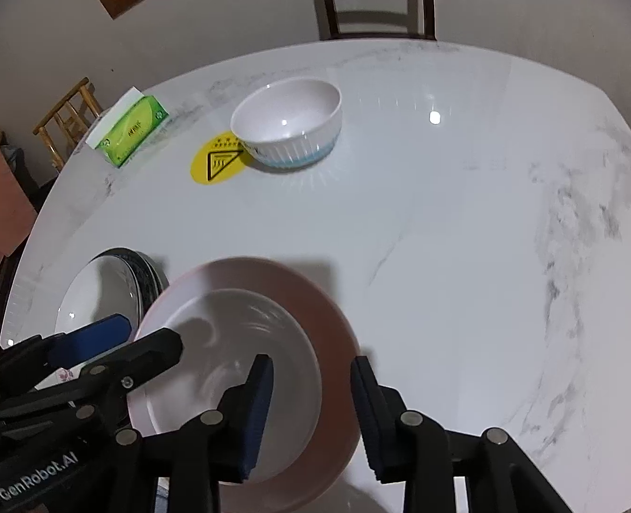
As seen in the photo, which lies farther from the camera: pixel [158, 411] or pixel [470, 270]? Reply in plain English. Of the pair pixel [158, 411] and pixel [470, 270], the one farther out is pixel [470, 270].
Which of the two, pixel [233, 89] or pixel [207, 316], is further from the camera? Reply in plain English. Of pixel [233, 89] and pixel [207, 316], the camera is farther from pixel [233, 89].
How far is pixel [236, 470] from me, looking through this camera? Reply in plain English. The distance from the camera to pixel [236, 470] is 0.058m.
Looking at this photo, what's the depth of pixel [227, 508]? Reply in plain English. In camera coordinates, pixel [227, 508] has a depth of 0.103m.
